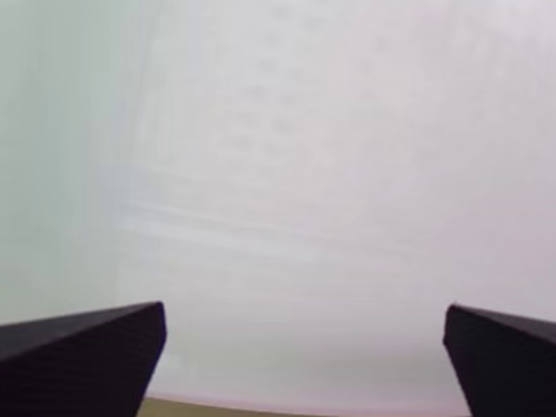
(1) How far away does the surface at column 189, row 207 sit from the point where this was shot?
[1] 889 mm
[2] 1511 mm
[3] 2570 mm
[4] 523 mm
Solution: 4
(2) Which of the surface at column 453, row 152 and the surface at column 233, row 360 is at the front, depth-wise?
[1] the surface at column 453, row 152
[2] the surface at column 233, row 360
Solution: 1
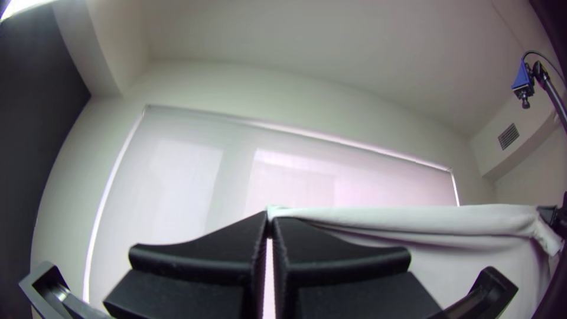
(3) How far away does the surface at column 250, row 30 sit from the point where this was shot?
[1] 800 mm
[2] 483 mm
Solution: 1
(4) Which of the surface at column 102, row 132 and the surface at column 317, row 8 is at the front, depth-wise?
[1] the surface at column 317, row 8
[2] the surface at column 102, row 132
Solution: 1
